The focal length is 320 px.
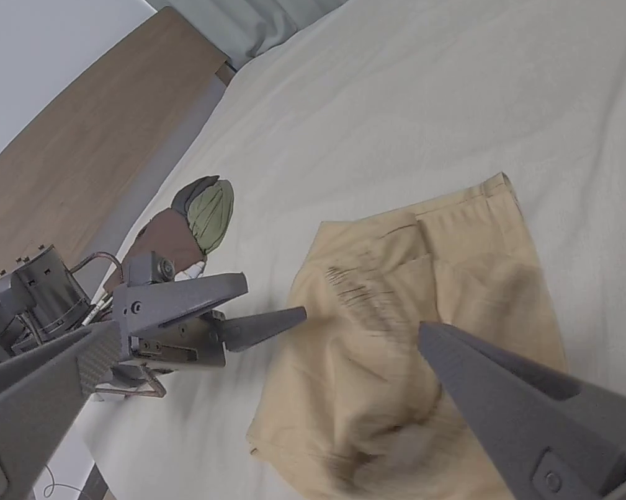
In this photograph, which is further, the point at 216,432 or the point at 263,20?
the point at 263,20

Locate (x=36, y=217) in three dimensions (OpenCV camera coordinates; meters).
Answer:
(-0.819, -0.053, 0.753)

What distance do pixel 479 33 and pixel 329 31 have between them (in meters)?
0.616

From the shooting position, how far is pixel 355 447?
220mm

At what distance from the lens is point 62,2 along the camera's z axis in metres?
0.769

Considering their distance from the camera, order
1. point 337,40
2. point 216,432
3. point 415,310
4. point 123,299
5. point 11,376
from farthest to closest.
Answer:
point 337,40 > point 216,432 > point 415,310 > point 123,299 > point 11,376

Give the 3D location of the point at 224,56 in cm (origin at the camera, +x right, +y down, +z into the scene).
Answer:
(-40.5, -89.3, 127.5)

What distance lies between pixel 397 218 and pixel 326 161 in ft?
0.703

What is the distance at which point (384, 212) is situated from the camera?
0.361 metres

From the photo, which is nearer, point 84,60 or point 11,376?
point 11,376

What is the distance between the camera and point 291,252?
43.3 cm

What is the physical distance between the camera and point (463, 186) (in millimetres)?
305

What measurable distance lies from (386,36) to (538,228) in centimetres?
56.2

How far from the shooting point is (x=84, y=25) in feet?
2.782

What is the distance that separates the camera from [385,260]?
279mm

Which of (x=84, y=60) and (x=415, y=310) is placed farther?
(x=84, y=60)

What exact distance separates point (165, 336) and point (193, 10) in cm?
142.1

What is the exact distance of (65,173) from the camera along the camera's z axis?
0.817 meters

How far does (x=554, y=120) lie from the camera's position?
0.261 meters

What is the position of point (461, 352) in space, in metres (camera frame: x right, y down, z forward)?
(0.040, 0.028, 0.085)

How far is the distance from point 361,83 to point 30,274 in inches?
22.73

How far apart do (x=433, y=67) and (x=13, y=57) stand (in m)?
1.295

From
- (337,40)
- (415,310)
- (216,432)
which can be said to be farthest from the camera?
(337,40)
